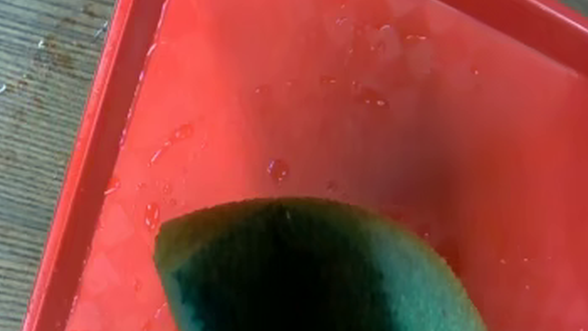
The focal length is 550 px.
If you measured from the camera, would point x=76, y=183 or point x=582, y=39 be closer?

point x=76, y=183

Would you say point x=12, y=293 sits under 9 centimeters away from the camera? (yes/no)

no

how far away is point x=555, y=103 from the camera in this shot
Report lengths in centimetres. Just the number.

22.6

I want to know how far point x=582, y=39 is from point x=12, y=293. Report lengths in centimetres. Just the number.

22.4

